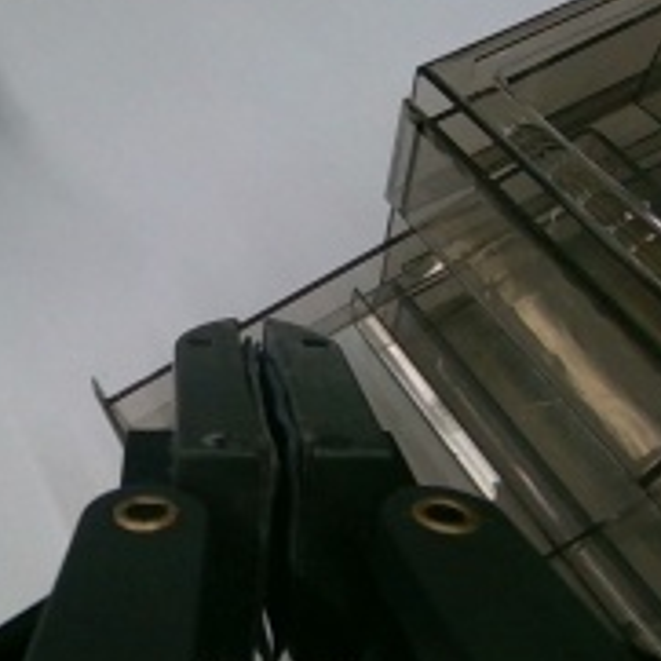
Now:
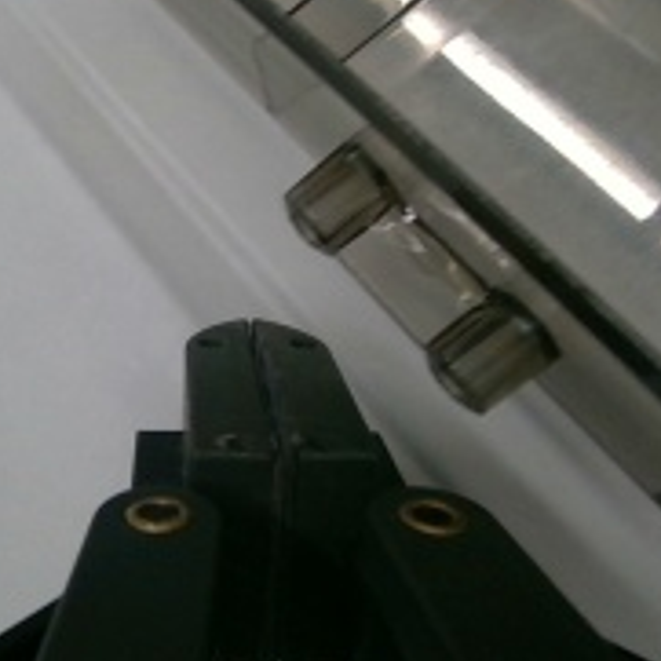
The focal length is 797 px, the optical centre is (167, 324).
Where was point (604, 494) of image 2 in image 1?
out of view
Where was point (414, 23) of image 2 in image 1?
hidden
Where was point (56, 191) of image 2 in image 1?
out of view
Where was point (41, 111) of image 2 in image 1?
hidden
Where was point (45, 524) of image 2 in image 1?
out of view
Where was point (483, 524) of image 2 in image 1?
on the gripper
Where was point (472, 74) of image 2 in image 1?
hidden
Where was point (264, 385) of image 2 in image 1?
on the gripper
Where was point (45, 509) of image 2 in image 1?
out of view
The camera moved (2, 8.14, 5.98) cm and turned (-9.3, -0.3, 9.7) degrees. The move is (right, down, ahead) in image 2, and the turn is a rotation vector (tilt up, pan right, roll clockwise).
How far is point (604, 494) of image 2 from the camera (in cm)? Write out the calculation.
In image 1: out of view, so can't triangulate
Depth ≈ 11.8 cm
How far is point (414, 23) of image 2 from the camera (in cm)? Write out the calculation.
In image 1: hidden, so can't triangulate
Depth ≈ 15.4 cm
